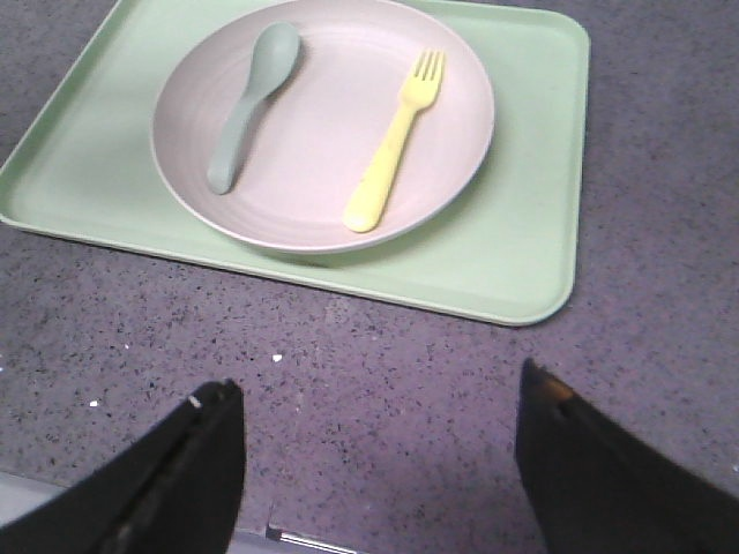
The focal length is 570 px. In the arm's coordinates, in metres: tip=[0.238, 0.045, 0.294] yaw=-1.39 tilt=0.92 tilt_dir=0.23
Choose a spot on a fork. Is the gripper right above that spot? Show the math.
Fork: pixel (363, 212)
Where the gripper would land: (409, 536)
Offset right in the picture ≈ -0.018 m
Offset up in the picture ≈ 0.179 m
Picture right, in the arm's axes = (cos(yaw), sin(yaw)) = (cos(-1.39), sin(-1.39)) = (0.180, -0.984)
Picture up, in the arm's axes = (-sin(yaw), cos(yaw)) = (0.984, 0.180)
Move = offset right × picture right + offset up × picture up = -0.018 × (0.180, -0.984) + 0.179 × (0.984, 0.180) = (0.173, 0.050) m
New position = tip + move = (0.238, 0.045) + (0.173, 0.050) = (0.411, 0.095) m
Length of the move = √(0.173² + 0.050²) = 0.180 m
Lined up (within 0.02 m)? 0.180 ≥ 0.02, so no
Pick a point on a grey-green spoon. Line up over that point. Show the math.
Grey-green spoon: pixel (275, 52)
Where the gripper would land: (409, 536)
Offset right in the picture ≈ -0.082 m
Offset up in the picture ≈ 0.330 m
Picture right, in the arm's axes = (cos(yaw), sin(yaw)) = (cos(-1.39), sin(-1.39)) = (0.180, -0.984)
Picture up, in the arm's axes = (-sin(yaw), cos(yaw)) = (0.984, 0.180)
Move = offset right × picture right + offset up × picture up = -0.082 × (0.180, -0.984) + 0.330 × (0.984, 0.180) = (0.310, 0.140) m
New position = tip + move = (0.238, 0.045) + (0.310, 0.140) = (0.548, 0.185) m
Length of the move = √(0.310² + 0.140²) = 0.340 m
Lined up before moving (within 0.02 m)? 0.340 ≥ 0.02, so no
